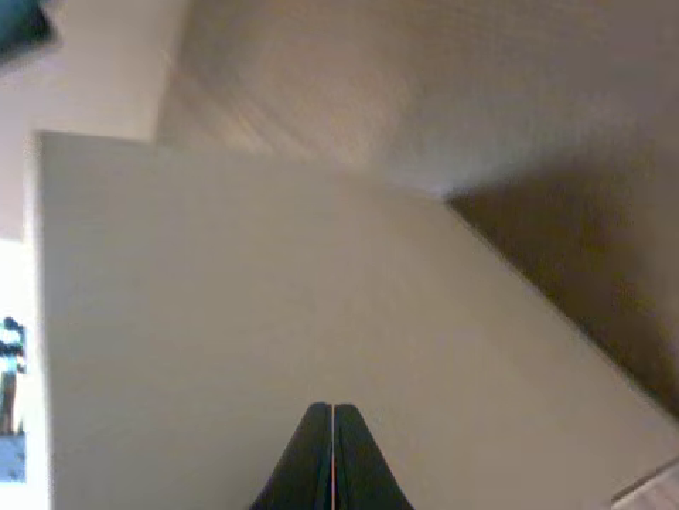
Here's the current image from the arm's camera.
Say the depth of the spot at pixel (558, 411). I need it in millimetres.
I'd say 168 mm.
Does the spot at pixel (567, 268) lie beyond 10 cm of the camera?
yes
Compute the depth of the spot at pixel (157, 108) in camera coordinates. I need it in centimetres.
81.3 cm or so.
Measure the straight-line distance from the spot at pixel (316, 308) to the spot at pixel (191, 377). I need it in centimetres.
It's about 5.1 cm.
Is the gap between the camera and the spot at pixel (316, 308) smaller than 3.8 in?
no
